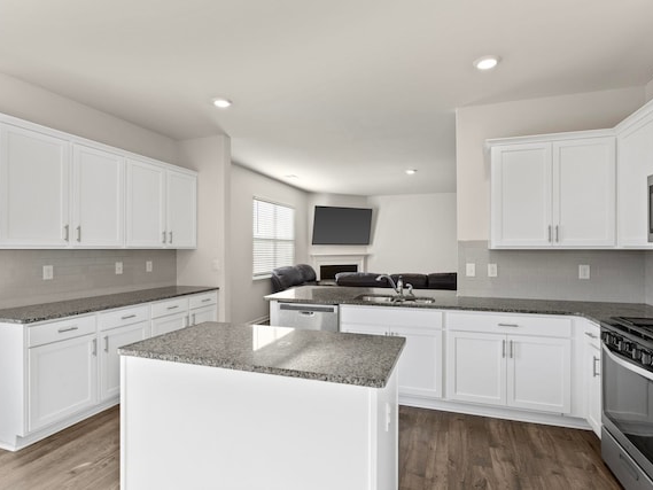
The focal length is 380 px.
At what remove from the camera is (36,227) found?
2785mm

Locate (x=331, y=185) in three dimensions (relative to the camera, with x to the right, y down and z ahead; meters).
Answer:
(0.09, -1.23, 7.76)

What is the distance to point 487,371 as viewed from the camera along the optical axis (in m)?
2.97

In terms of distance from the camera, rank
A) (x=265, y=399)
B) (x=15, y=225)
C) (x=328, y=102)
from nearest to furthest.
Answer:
1. (x=265, y=399)
2. (x=15, y=225)
3. (x=328, y=102)

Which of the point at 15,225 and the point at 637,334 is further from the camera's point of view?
the point at 15,225

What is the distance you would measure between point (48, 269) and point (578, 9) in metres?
4.16

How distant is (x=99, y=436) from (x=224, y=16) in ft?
9.67

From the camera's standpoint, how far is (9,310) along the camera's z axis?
2.75 meters

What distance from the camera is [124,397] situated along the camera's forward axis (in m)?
1.73

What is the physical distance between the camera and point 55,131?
291 cm

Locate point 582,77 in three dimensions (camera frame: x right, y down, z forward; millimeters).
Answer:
(1973, -1293, 2909)

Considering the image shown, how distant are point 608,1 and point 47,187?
3823mm

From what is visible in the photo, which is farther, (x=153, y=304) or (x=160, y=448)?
(x=153, y=304)

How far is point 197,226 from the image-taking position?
4.47 m

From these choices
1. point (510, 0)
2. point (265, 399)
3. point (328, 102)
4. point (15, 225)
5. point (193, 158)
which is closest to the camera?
point (265, 399)

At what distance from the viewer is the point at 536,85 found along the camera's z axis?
3.05 metres

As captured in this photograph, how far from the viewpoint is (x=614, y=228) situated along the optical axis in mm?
2842

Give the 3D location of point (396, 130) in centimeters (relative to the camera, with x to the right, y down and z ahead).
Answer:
(78, -129, 422)

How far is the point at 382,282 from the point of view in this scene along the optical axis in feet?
19.4

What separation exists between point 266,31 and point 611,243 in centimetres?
288

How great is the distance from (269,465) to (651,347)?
1849 millimetres

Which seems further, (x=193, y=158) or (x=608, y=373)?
(x=193, y=158)

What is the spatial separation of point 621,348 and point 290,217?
6399mm
